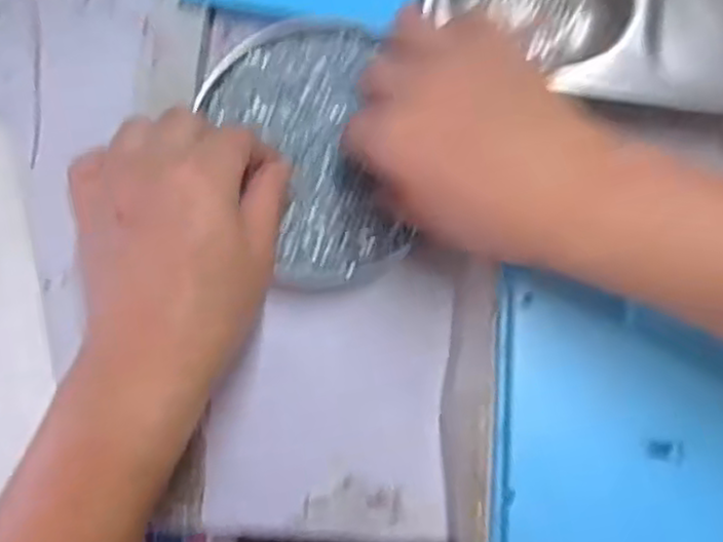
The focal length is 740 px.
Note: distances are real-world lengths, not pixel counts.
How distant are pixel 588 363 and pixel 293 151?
181 millimetres

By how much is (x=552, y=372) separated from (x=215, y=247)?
15.2cm

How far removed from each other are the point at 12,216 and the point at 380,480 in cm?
23.2

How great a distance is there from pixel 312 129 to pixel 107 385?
16.6 centimetres

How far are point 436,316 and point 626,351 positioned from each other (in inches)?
3.85

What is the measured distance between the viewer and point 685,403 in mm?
315

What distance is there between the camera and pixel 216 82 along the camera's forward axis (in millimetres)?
387

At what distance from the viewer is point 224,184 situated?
1.014 feet

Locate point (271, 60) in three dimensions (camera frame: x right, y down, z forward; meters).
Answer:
(-0.047, -0.113, 0.391)

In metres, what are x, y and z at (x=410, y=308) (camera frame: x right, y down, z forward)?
(0.026, 0.018, 0.381)

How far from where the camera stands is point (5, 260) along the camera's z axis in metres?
0.397

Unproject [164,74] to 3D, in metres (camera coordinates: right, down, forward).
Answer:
(-0.106, -0.108, 0.406)

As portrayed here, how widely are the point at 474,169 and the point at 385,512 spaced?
18.2 cm

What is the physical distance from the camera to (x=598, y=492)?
31.7 centimetres

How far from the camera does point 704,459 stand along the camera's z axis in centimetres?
31.3

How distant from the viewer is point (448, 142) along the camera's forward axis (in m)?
0.286

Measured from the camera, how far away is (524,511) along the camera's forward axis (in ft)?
1.036

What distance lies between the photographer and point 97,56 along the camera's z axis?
16.16 inches
